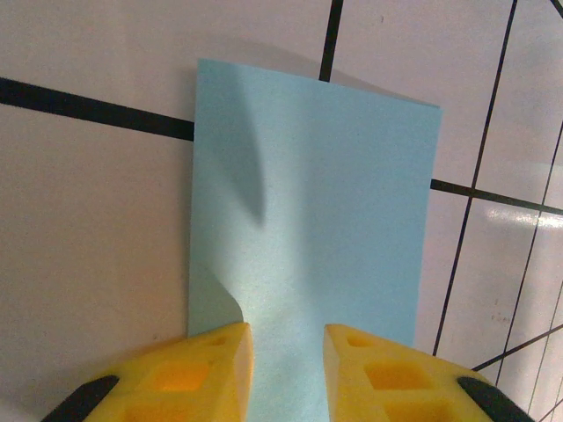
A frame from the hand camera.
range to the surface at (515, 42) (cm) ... 15.5
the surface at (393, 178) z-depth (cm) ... 11.8
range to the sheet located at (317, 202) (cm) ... 10.0
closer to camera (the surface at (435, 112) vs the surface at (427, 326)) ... surface at (435, 112)
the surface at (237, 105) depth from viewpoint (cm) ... 8.0
